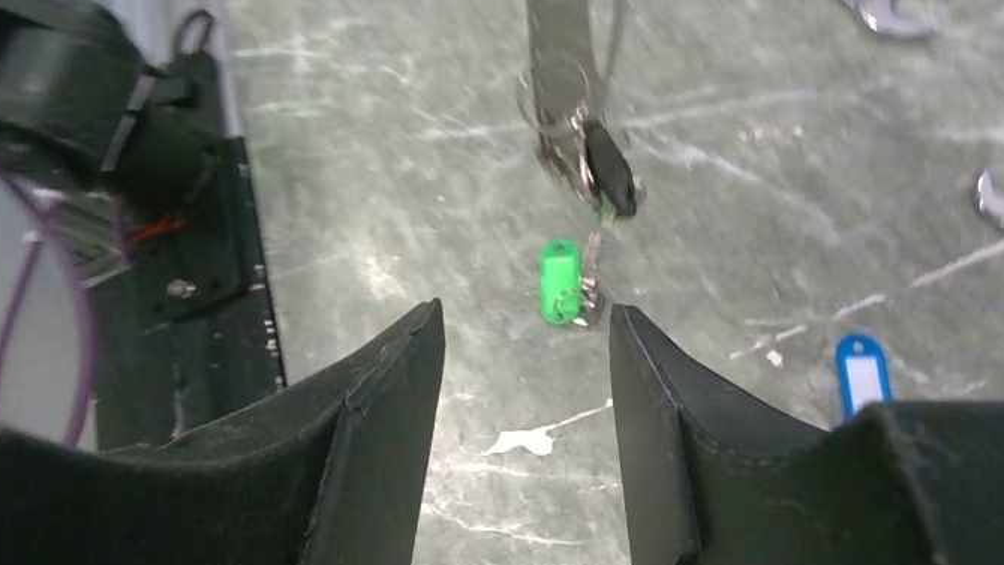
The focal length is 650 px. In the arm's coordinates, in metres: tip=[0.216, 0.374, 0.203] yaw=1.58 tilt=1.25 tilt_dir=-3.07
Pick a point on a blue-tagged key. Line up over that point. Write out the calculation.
Blue-tagged key: at (860, 355)
Spot straight below the gripper: (626, 413)
Offset right in the picture ≈ 0.114 m
Offset up in the picture ≈ 0.023 m
Picture right, in the arm's axes = (cos(yaw), sin(yaw)) = (cos(1.58), sin(1.58)) = (-0.009, 1.000)
Picture up, in the arm's axes = (-sin(yaw), cos(yaw)) = (-1.000, -0.009)
Move = offset right · picture right + offset up · picture up = 0.114 · (-0.009, 1.000) + 0.023 · (-1.000, -0.009) = (-0.024, 0.114) m
Goal = tip + move = (0.216, 0.374) + (-0.024, 0.114) = (0.192, 0.488) m
Length of the move = √((-0.024)² + 0.114²) = 0.116 m
Lined up already (within 0.02 m)? 0.116 ≥ 0.02, so no
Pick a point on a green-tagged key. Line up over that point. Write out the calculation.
Green-tagged key: at (561, 255)
Spot straight below the gripper: (626, 413)
Offset right in the picture ≈ -0.032 m
Offset up in the picture ≈ 0.086 m
Picture right, in the arm's axes = (cos(yaw), sin(yaw)) = (cos(1.58), sin(1.58)) = (-0.009, 1.000)
Picture up, in the arm's axes = (-sin(yaw), cos(yaw)) = (-1.000, -0.009)
Move = offset right · picture right + offset up · picture up = -0.032 · (-0.009, 1.000) + 0.086 · (-1.000, -0.009) = (-0.086, -0.033) m
Goal = tip + move = (0.216, 0.374) + (-0.086, -0.033) = (0.130, 0.341) m
Length of the move = √((-0.086)² + (-0.033)²) = 0.092 m
Lined up already (within 0.02 m)? 0.092 ≥ 0.02, so no
